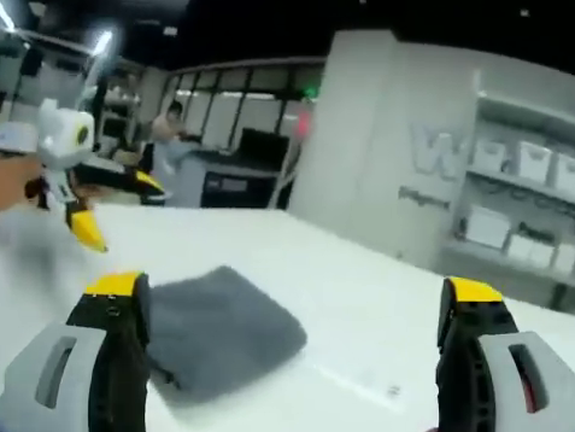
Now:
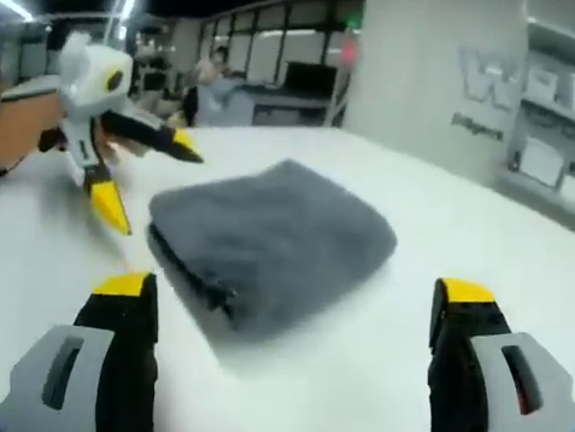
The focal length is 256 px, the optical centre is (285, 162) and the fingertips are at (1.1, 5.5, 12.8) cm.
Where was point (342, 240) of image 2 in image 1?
[259, 338]
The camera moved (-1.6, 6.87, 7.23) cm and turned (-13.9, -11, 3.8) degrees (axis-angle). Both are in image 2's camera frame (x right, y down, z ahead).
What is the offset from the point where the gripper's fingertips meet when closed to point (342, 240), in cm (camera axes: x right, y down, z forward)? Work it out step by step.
In image 1: (259, 338)
Lens distortion: too large to triangulate
Depth by eye ≈ 21.1 cm
Right of the camera ≈ 5.0 cm
Down from the camera ≈ 6.8 cm
From the fingertips = (right, down, depth) - fingertips = (5.0, 6.8, 21.1) - (1.1, 5.5, 12.8) = (3.9, 1.3, 8.3) cm
Is that point where the fingertips would close? no
